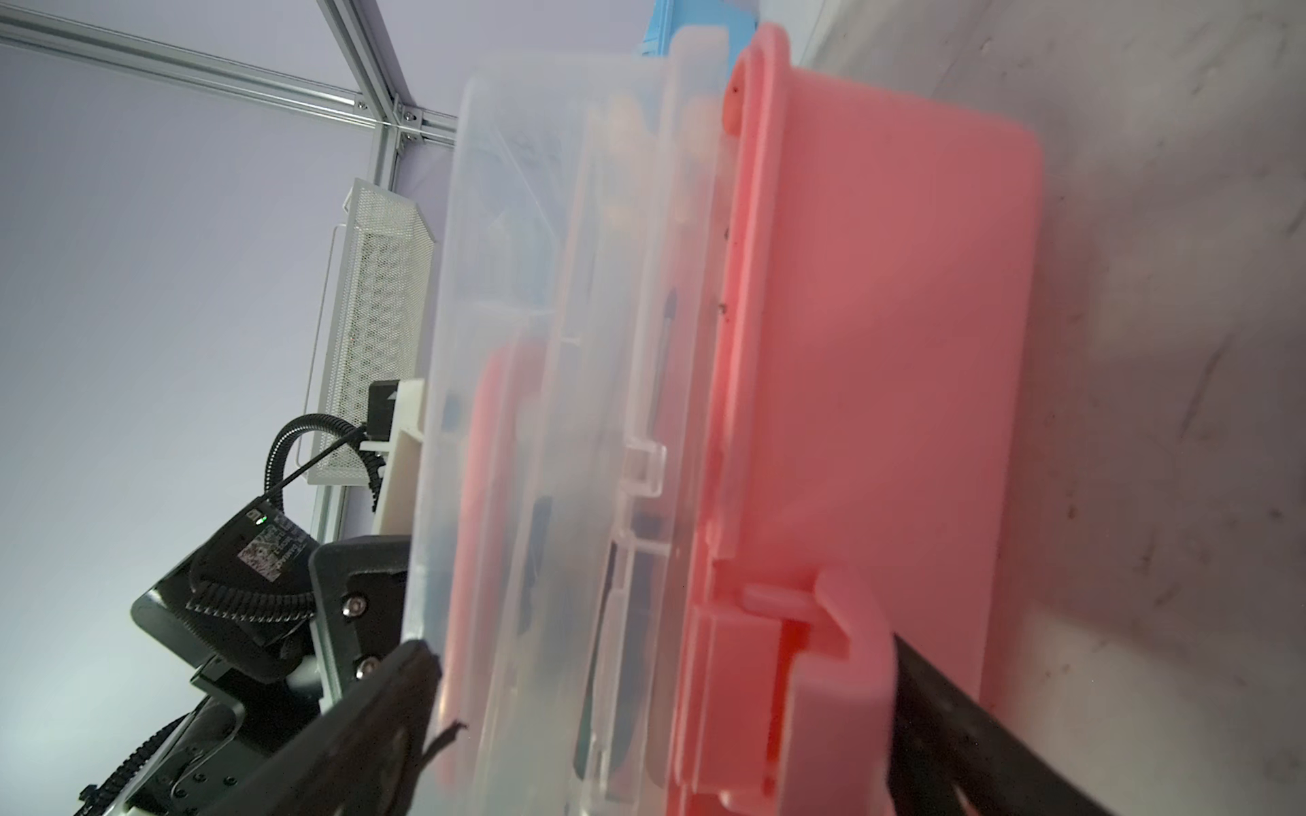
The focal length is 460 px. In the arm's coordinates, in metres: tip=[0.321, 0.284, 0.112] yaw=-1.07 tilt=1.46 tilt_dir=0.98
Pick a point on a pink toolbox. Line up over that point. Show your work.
Pink toolbox: pixel (737, 270)
Going straight down, the gripper lands at: (1024, 680)
Gap right in the image ~ 0.049 m (as if seen from straight overhead; perspective puts the point's pixel left of the landing spot)
Gap up in the image ~ 0.060 m
Image right, in the arm's axes = (cos(yaw), sin(yaw)) = (cos(-1.07), sin(-1.07)) = (0.480, -0.877)
Image up, in the arm's axes = (-sin(yaw), cos(yaw)) = (0.877, 0.480)
Move = gap right * image right + gap up * image up = 0.049 * (0.480, -0.877) + 0.060 * (0.877, 0.480) = (0.076, -0.014) m
New position = tip + move = (0.321, 0.284) + (0.076, -0.014) = (0.397, 0.270) m
Length of the move = sqrt(0.076**2 + (-0.014)**2) = 0.077 m
Lined up to begin with (within 0.02 m)? 0.077 >= 0.02, so no
